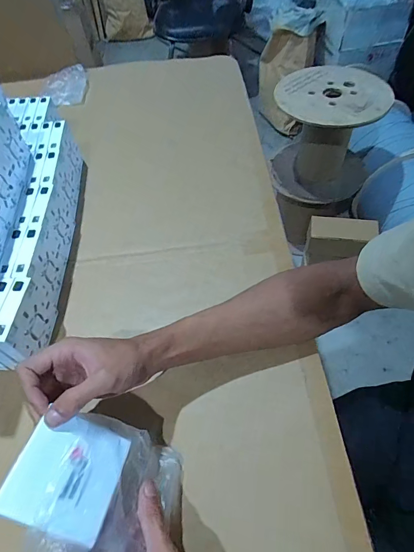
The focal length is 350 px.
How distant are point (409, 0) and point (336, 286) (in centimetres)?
185.5

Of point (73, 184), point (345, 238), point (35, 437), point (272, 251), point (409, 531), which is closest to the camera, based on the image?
point (35, 437)

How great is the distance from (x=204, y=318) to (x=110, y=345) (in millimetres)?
104

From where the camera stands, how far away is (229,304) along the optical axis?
15.83 inches

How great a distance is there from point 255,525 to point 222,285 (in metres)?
0.28

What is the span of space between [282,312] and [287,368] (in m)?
0.07

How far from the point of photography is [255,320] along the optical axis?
0.39m

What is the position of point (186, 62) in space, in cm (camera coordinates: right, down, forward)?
(-5.2, -53.7, 87.2)

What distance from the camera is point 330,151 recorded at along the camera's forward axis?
1141mm

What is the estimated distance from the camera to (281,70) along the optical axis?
178.4 cm

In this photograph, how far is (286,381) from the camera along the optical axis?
41.0 cm

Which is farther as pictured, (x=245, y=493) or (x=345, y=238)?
(x=345, y=238)

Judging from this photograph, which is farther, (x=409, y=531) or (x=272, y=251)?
(x=272, y=251)

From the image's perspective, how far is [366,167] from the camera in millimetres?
1222

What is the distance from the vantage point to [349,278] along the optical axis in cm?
39.4

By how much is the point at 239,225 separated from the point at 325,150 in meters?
0.73

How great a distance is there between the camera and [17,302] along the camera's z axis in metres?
0.41

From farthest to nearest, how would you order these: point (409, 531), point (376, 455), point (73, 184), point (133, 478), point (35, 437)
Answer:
point (73, 184), point (376, 455), point (409, 531), point (133, 478), point (35, 437)

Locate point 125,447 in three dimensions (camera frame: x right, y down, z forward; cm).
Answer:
(-7.7, 16.2, 32.7)

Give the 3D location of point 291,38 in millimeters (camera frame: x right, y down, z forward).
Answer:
(388, -1093, 1593)

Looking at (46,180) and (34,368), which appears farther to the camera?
(46,180)

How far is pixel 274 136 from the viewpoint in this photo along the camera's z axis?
6.053 feet

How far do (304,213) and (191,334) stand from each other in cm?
110.4
